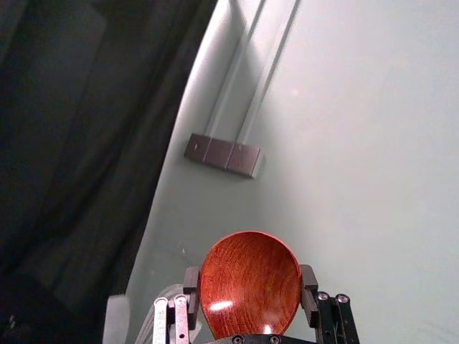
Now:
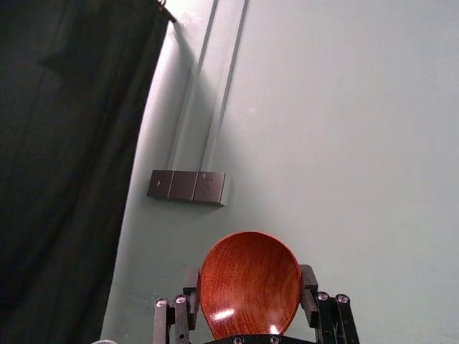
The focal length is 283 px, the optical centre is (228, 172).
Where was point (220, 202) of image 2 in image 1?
[251, 175]
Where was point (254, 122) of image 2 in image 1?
[295, 104]
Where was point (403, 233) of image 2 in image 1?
[414, 234]
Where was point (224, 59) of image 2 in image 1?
[276, 32]
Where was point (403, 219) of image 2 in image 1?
[418, 221]
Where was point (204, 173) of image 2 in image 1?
[239, 145]
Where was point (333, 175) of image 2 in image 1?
[362, 169]
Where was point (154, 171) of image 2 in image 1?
[193, 135]
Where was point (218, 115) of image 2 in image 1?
[261, 90]
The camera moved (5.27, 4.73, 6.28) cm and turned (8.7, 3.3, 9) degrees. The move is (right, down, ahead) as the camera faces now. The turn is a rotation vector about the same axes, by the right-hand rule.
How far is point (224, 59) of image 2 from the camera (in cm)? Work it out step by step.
Match in image 1: (276, 32)
Lens distortion: small
Without the rotation = (276, 32) rotated by (-8.7, -3.3, -9) degrees = (239, 79)
Parallax in y = 79 - 59 = 20 px
Pixels from centre = 79 - 172 = -93 px
Depth = (focal length * move down - pixels from centre * move ahead) / parallax = (283 * 4.73 - (-93) * 6.28) / 20 = (1338.59 - (-584.04)) / 20 = 1922.63 / 20 = 96.1 cm
